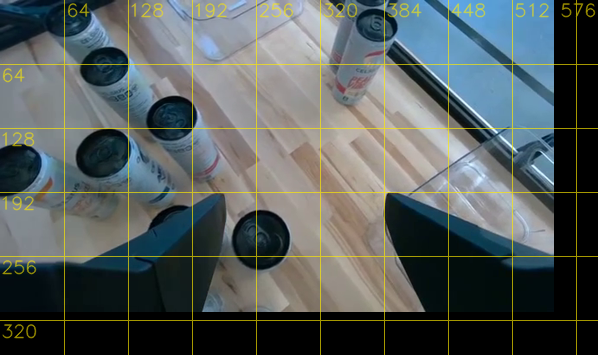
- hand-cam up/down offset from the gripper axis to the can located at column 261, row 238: down: 11.1 cm
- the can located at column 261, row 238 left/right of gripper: left
